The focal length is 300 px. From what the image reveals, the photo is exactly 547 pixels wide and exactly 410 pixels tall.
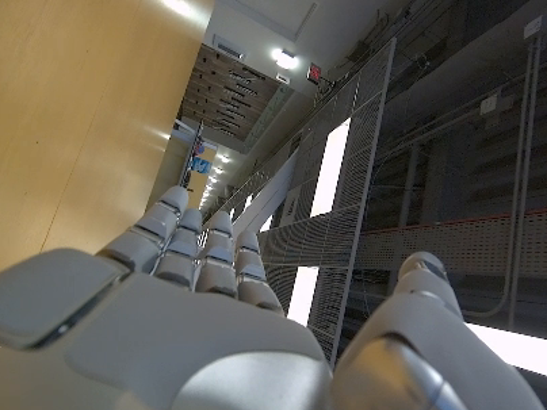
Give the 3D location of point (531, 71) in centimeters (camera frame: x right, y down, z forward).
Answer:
(173.6, -82.6, 206.9)

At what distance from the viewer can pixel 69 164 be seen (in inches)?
16.08

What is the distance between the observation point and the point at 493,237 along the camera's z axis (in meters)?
1.966

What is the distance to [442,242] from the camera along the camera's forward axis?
2317 millimetres

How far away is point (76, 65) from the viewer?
34.8 centimetres

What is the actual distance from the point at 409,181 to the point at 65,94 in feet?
11.483

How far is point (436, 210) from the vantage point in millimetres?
2940

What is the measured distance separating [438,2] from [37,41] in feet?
14.568

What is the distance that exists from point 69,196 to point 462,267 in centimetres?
235.5

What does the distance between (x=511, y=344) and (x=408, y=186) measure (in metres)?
2.109

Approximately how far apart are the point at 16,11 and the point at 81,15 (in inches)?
4.57

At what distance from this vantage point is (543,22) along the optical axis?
6.735 feet

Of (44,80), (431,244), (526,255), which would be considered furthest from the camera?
(431,244)

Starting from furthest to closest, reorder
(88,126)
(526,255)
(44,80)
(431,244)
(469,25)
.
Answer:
1. (469,25)
2. (431,244)
3. (526,255)
4. (88,126)
5. (44,80)

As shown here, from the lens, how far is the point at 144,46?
1.994ft

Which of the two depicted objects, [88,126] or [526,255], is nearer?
[88,126]

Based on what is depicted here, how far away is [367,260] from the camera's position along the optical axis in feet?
10.080

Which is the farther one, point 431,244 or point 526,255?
point 431,244

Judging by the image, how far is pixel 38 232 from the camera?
0.373 metres

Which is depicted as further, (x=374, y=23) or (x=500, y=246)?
(x=374, y=23)

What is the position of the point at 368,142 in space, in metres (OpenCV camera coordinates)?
(0.996, -0.590, 3.168)

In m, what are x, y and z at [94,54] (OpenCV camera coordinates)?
(-0.225, -0.172, 0.388)

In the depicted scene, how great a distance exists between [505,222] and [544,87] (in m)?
1.130
